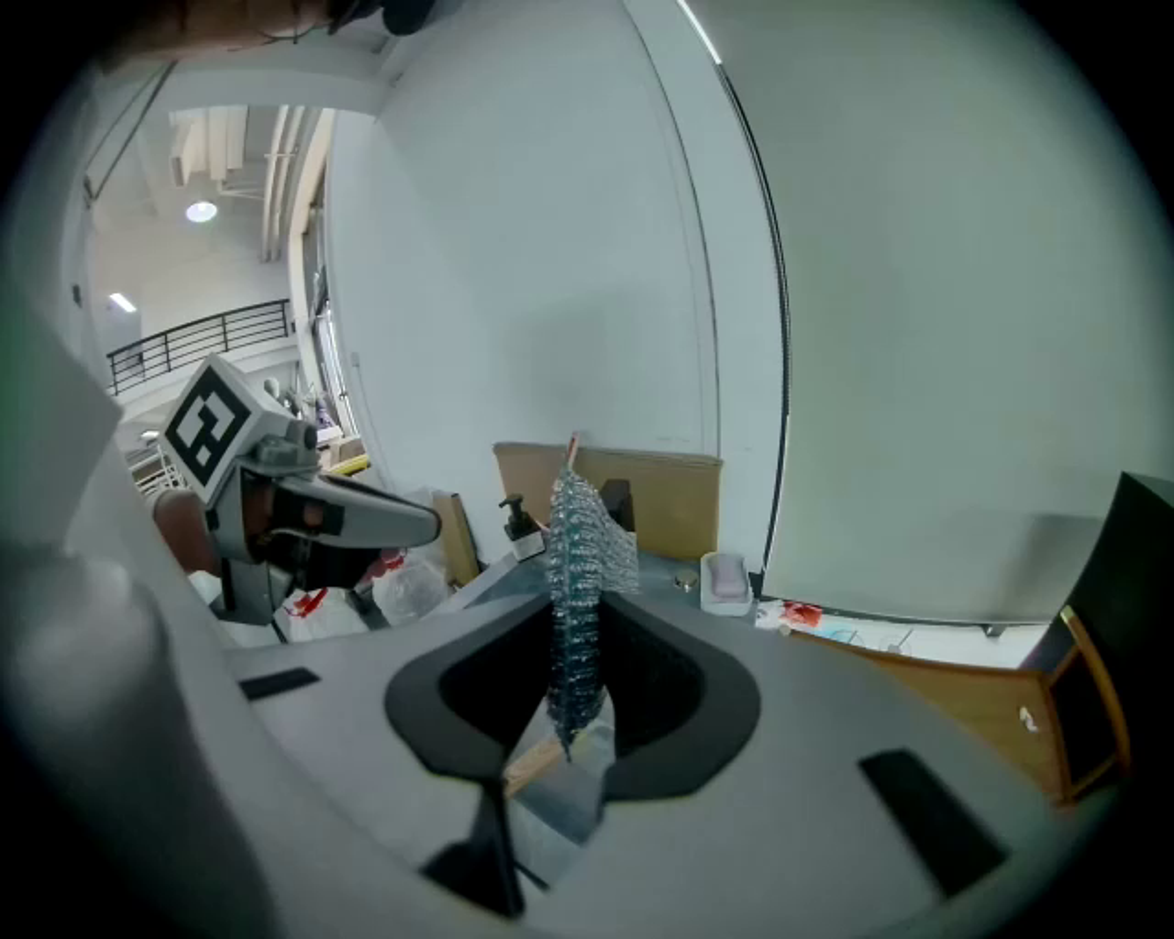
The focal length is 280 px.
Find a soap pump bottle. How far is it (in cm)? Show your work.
Pixel: (523, 532)
Endpoints: (508, 495), (533, 557)
Apparent size = √((533 - 508)² + (557 - 495)²) = 67 px
Actual size ≈ 14.3 cm
Distance from the camera = focal length × actual size / apparent size = 280 × 14.3 / 67 = 59.8 cm
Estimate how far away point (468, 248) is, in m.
0.62
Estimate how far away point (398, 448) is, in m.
1.36
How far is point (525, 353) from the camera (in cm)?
62.6
